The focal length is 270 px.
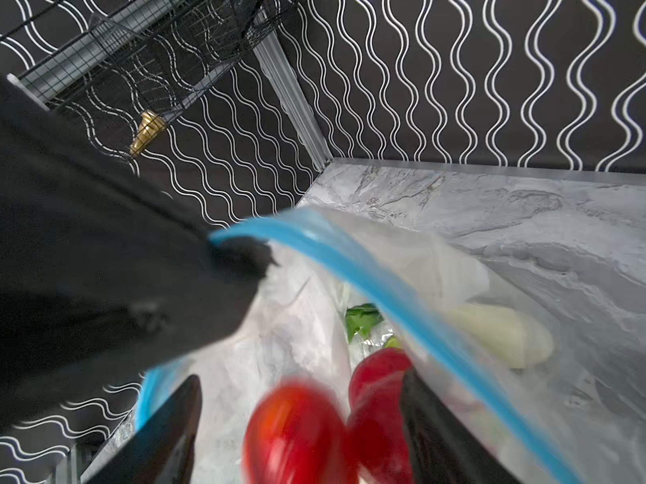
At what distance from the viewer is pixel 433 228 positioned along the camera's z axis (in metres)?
0.406

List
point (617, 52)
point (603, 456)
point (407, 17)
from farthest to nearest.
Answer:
point (407, 17), point (617, 52), point (603, 456)

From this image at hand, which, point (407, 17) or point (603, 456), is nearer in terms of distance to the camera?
point (603, 456)

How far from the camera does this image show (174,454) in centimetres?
7.2

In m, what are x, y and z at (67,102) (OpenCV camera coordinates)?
(-0.355, -0.182, 0.342)

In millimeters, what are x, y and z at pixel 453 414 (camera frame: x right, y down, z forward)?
(35, 44, 79)

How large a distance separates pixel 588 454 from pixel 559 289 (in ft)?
0.436

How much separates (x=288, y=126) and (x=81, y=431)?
26.94 inches

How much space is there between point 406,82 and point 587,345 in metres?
0.387

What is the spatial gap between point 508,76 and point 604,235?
207 mm

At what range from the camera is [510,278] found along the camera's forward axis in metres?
0.323

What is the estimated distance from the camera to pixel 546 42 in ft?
1.048

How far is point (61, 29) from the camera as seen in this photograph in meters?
0.314

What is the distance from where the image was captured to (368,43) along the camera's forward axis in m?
0.433

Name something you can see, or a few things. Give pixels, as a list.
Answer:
- green leaf (362,322)
- white radish (506,335)
- red fruit (296,431)

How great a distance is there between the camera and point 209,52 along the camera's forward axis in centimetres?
43.6

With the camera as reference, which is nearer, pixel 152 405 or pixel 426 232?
pixel 152 405

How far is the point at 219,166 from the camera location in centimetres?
52.1
